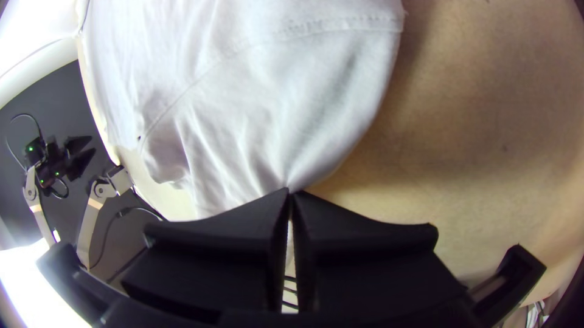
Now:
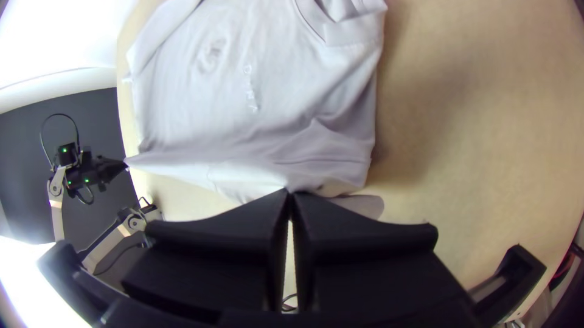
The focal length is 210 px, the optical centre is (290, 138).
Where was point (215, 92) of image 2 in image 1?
out of view
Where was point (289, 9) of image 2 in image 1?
out of view
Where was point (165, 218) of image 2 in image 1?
[131, 177]
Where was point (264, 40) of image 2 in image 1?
out of view
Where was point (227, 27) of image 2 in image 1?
out of view
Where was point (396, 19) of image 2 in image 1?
out of view
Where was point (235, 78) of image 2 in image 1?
out of view
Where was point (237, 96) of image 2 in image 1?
out of view
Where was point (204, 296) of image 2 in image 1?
on the gripper
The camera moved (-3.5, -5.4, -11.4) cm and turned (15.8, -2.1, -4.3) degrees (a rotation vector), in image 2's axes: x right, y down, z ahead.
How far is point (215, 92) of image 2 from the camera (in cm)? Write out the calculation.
Match in image 1: out of view, so can't triangulate
Depth ≈ 25.2 cm
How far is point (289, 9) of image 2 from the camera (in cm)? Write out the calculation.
Match in image 1: out of view, so can't triangulate
Depth ≈ 17.5 cm
